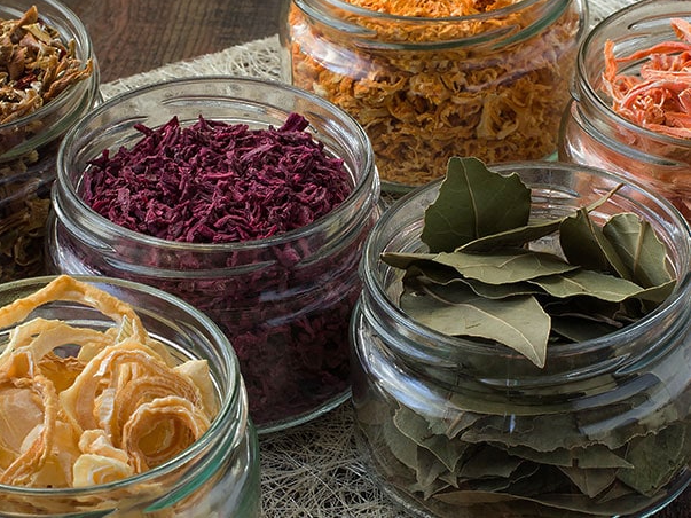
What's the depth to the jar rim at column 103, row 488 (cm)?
45.6

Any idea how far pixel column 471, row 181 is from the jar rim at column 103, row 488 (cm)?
14.1

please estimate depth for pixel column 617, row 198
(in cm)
55.8

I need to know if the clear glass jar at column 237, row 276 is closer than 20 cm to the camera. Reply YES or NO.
NO

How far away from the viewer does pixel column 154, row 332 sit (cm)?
52.3

